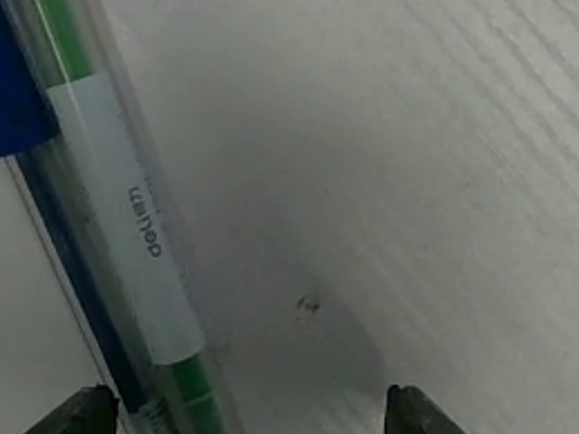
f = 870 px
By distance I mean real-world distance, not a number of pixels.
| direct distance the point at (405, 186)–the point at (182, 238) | 0.04 meters |
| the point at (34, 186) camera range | 0.14 meters |
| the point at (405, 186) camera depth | 0.15 meters |
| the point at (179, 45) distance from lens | 0.14 meters |
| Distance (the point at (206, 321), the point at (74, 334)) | 0.02 meters |
